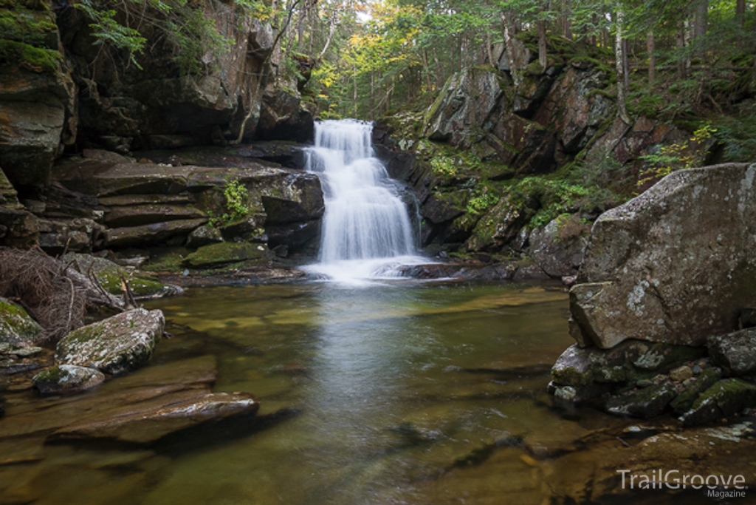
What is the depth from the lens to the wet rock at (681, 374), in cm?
368.8
